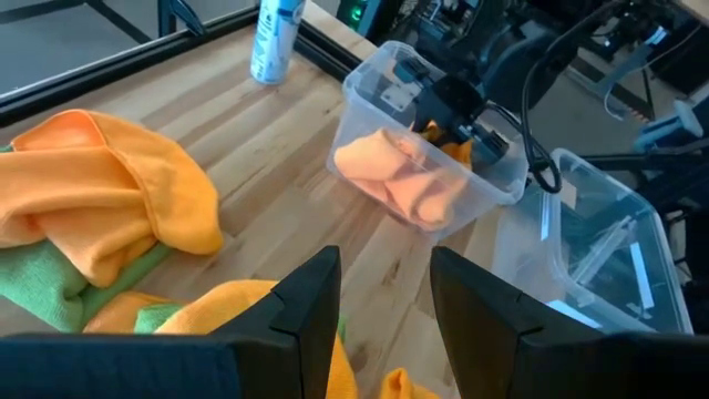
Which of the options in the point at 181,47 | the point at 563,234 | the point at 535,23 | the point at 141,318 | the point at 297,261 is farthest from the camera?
the point at 563,234

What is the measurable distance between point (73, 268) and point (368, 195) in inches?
14.08

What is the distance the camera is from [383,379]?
1.300ft

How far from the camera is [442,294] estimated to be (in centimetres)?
9.4

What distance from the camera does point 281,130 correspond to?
551mm

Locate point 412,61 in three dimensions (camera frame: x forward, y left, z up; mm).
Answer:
(489, -76, 193)

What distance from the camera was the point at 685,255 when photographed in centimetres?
238.3

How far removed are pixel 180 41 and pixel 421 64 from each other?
0.375 meters

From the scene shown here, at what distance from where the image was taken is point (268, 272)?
1.371 ft

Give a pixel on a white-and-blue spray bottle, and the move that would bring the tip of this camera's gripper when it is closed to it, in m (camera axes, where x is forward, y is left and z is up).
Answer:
[275, 39], offset (0.421, 0.131, 0.262)

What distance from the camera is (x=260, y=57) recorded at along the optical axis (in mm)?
560

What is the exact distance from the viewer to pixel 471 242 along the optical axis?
1.853 ft

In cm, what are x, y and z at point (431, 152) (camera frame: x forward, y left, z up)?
(41.4, -8.6, 5.8)

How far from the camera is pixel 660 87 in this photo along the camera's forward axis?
3735mm

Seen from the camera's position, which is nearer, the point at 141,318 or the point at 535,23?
the point at 141,318

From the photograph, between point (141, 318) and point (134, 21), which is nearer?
point (141, 318)

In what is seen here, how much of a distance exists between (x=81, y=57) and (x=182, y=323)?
182.1 cm

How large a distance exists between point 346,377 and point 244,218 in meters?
0.224
